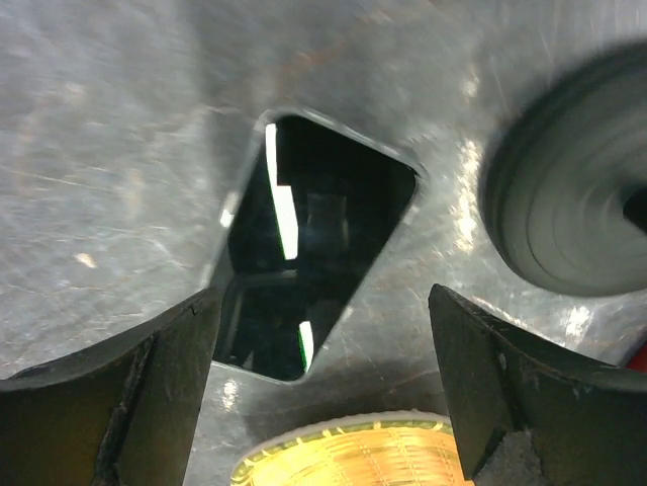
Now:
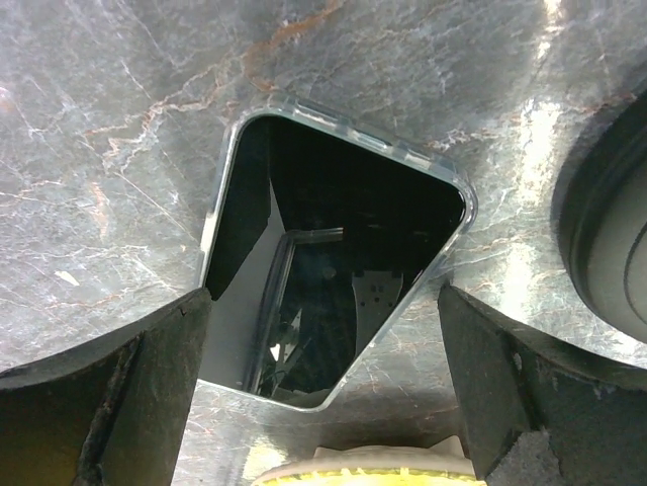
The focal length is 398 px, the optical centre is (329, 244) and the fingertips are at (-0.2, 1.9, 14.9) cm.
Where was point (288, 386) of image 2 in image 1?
[273, 356]
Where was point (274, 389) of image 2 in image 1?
[260, 361]
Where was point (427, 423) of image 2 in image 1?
[390, 397]
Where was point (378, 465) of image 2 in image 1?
[355, 422]
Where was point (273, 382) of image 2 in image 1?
[261, 354]
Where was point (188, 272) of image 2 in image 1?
[200, 251]
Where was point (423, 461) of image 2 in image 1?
[392, 414]
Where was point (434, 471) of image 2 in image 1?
[401, 421]
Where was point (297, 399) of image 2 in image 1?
[282, 372]
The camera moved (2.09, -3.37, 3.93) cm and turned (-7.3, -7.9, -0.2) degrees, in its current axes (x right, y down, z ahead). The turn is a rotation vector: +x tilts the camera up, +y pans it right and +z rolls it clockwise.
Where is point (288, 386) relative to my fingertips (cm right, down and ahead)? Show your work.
In image 1: (273, 356)
Lens distortion: small
Corrected for the turn = (273, 356) rotated by (7.3, 7.9, 0.2) degrees = (329, 302)
Shift in y = 302 - 386 = -84 px
Pixels from centre = 302 - 244 = 58 px
Depth = (focal length * move down - pixels from centre * move ahead) / shift = (398 * (-3.37) - 58 * 3.93) / (-84) = (-1341.26 - 227.94) / (-84) = -1569.2 / (-84) = 18.7 cm
Right of the camera = (x - centre x) * depth / focal length = (288 - 329) * 18.7 / 398 = -1.9 cm
Down from the camera = (y - centre y) * depth / focal length = (386 - 244) * 18.7 / 398 = 6.7 cm
Offset = (right, down, depth) - fingertips = (-1.9, 6.7, 18.7) - (-0.2, 1.9, 14.9) = (-1.7, 4.8, 3.8) cm
Is that point where the fingertips would close? no
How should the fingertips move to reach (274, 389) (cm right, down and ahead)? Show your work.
In image 1: (260, 361)
Lens distortion: small
Corrected for the turn = (260, 361) rotated by (7.3, 7.9, 0.2) degrees = (316, 306)
Shift in y = 306 - 389 = -83 px
Pixels from centre = 306 - 244 = 62 px
Depth = (focal length * move down - pixels from centre * move ahead) / shift = (398 * (-3.37) - 62 * 3.93) / (-83) = (-1341.26 - 243.66) / (-83) = -1584.92 / (-83) = 19.1 cm
Right of the camera = (x - centre x) * depth / focal length = (274 - 329) * 19.1 / 398 = -2.6 cm
Down from the camera = (y - centre y) * depth / focal length = (389 - 244) * 19.1 / 398 = 7.0 cm
Offset = (right, down, depth) - fingertips = (-2.6, 7.0, 19.1) - (-0.2, 1.9, 14.9) = (-2.4, 5.1, 4.2) cm
Is that point where the fingertips would close? no
